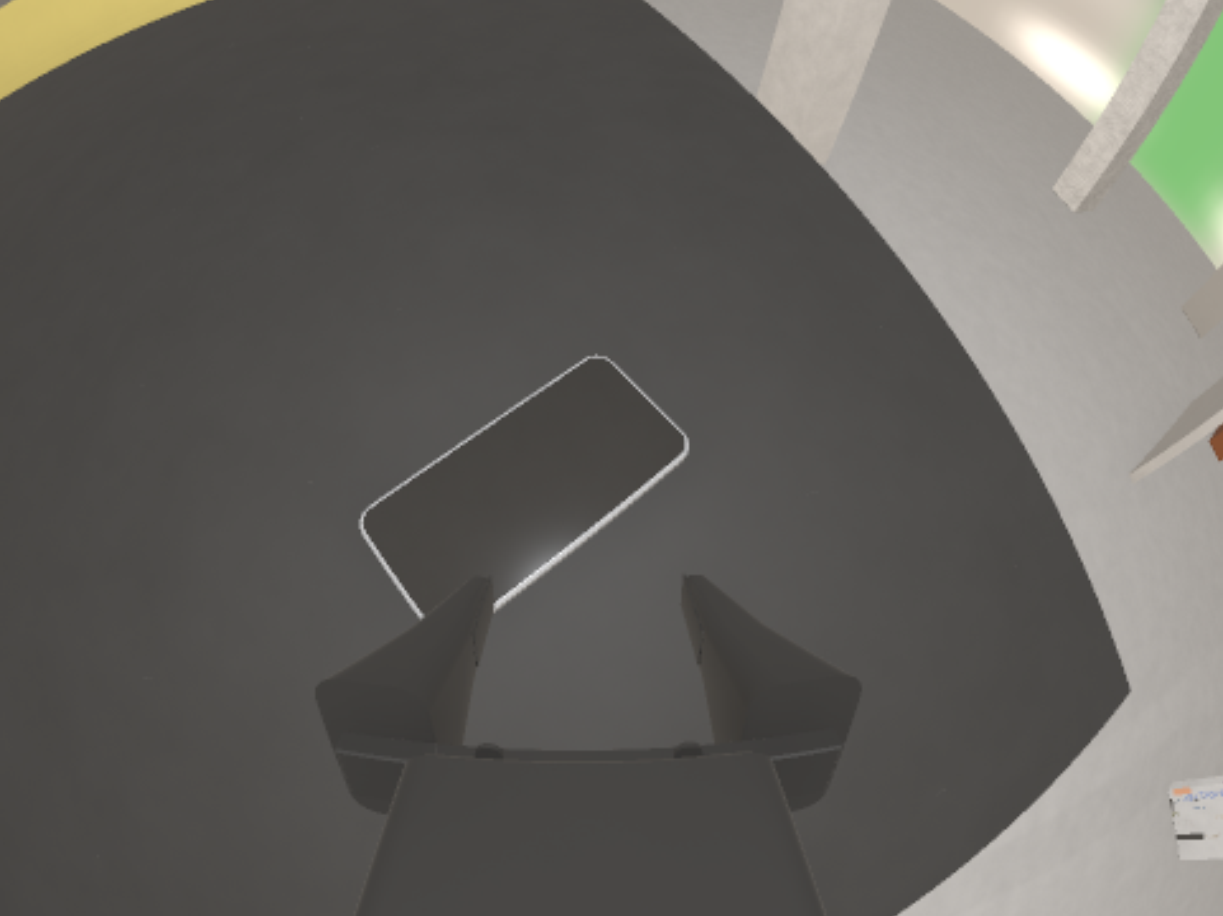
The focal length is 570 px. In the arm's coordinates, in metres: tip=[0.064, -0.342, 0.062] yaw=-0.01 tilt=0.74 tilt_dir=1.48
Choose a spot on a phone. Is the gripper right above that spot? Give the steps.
Phone: at (525, 487)
Where the gripper would land if it went straight down: (574, 625)
Error right in the image ≈ -0.023 m
Error up in the image ≈ 0.060 m
Image right, in the arm's axes = (cos(yaw), sin(yaw)) = (cos(-0.01), sin(-0.01)) = (1.000, -0.010)
Image up, in the arm's axes = (-sin(yaw), cos(yaw)) = (0.010, 1.000)
Move = error right × image right + error up × image up = -0.023 × (1.000, -0.010) + 0.060 × (0.010, 1.000) = (-0.022, 0.060) m
Goal = tip + move = (0.064, -0.342) + (-0.022, 0.060) = (0.042, -0.282) m
Distance to move = √((-0.022)² + 0.060²) = 0.064 m
Lined up (within 0.02 m)? 0.064 ≥ 0.02, so no
